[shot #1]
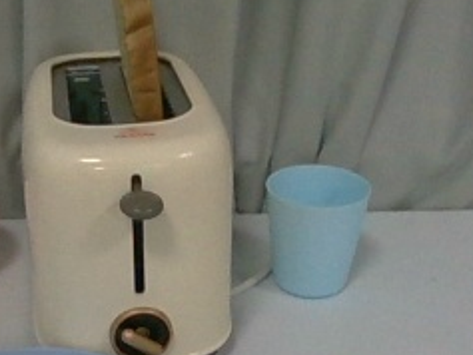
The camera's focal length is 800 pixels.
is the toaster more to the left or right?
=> left
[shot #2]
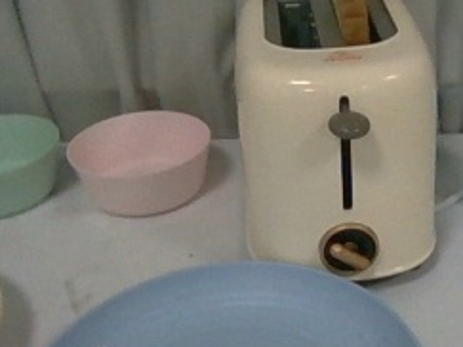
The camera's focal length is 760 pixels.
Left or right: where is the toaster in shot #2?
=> right
